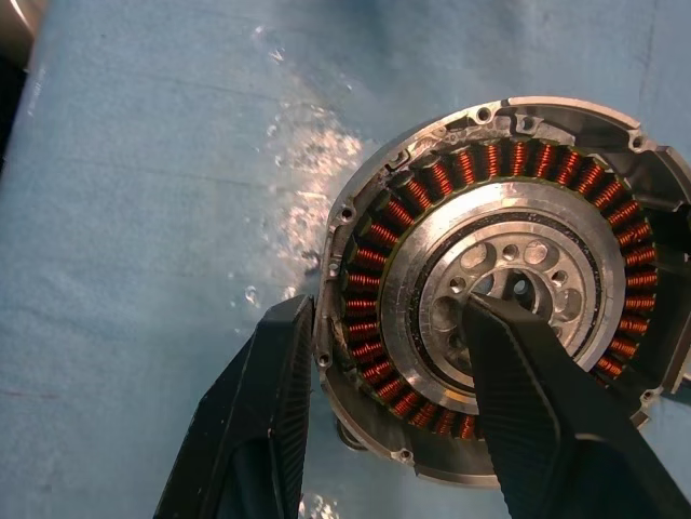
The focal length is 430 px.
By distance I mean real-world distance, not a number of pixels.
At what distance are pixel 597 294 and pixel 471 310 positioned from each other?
36 millimetres

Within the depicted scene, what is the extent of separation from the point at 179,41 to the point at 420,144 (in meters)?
0.116

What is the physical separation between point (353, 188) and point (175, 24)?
11.7 centimetres

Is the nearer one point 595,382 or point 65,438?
point 595,382

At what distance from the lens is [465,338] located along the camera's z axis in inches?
3.97

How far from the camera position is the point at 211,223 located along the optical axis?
0.151 m

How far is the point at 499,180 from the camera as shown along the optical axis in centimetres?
9.7

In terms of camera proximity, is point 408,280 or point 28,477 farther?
point 28,477

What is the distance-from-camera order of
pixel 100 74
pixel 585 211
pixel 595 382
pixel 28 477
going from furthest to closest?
pixel 100 74 → pixel 28 477 → pixel 585 211 → pixel 595 382

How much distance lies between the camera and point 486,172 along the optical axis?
0.097 meters

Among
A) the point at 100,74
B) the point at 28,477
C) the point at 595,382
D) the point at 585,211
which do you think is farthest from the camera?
the point at 100,74

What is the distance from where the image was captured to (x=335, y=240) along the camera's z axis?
9.7cm

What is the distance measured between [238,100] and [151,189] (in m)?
0.047

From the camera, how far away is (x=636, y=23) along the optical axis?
207 millimetres

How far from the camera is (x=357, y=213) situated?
0.318 ft

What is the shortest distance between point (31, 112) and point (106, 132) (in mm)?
26

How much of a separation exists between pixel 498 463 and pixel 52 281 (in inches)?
5.60

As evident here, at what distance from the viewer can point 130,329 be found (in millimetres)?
141

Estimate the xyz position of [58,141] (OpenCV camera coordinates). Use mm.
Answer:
(-99, -42, 145)

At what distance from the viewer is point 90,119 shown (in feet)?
0.484

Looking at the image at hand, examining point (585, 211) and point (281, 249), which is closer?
point (585, 211)

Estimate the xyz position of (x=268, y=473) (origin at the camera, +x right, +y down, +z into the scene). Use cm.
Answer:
(-1.1, 3.1, 6.2)

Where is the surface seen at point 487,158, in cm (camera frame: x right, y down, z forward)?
(3.3, -2.4, 9.6)
